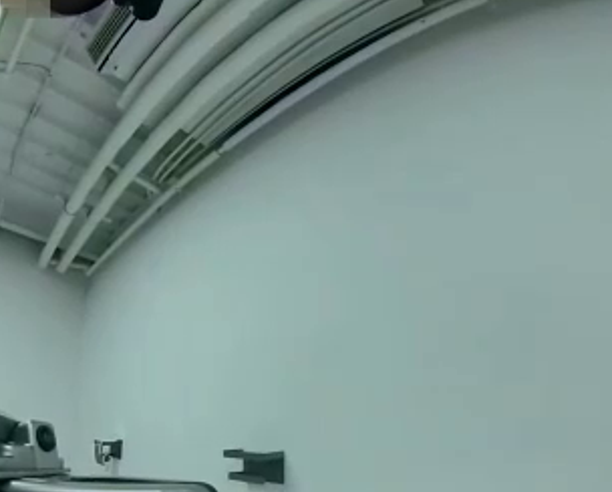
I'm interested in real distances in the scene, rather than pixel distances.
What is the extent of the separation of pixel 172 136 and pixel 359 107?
2.981ft

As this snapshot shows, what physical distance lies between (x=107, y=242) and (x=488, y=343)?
2945mm

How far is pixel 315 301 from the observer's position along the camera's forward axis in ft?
2.943

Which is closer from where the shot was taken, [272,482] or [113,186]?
[272,482]

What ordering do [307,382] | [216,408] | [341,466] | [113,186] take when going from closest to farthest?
[341,466] < [307,382] < [216,408] < [113,186]

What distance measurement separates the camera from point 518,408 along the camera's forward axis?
0.483 metres

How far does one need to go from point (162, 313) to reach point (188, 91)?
110.5 centimetres

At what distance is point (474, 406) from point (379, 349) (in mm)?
261

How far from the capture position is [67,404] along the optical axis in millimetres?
1792

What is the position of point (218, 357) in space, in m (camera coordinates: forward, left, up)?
(1.028, 0.324, -0.399)

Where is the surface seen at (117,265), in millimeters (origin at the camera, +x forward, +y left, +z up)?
(2123, 1441, -76)

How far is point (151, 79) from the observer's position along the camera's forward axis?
4.143 ft

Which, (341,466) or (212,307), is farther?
(212,307)

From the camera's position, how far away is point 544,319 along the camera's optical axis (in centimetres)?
54.4

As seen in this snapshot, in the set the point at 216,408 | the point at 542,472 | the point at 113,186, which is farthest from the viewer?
the point at 113,186

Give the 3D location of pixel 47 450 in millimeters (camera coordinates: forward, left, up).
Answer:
(129, 177, -124)

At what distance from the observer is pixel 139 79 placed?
4.294ft

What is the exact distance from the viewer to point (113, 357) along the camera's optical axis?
1.595m

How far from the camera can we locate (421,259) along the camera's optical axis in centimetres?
77.3

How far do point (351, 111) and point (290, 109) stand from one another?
1.292ft

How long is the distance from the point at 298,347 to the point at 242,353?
240 millimetres

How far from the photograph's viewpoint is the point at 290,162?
130.1 cm

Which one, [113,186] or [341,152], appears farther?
[113,186]
